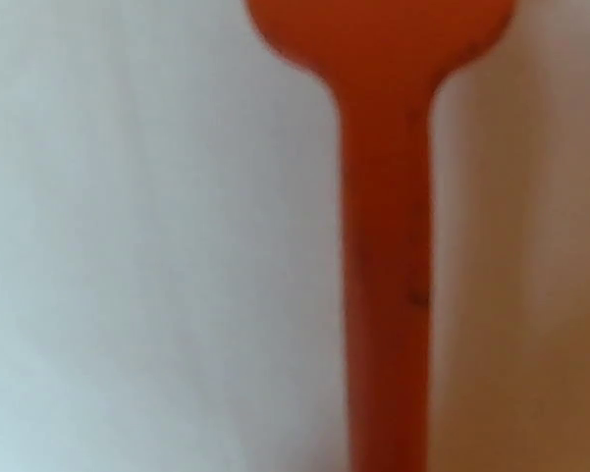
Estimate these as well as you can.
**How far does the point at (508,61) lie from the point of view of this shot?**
6.1 cm.

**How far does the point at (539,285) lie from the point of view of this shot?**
6.6 cm.

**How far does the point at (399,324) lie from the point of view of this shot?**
6.0 cm.

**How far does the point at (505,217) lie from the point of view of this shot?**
6.5 cm.

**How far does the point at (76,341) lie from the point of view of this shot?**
8.7 cm.

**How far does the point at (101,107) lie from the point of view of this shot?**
7.7 cm.

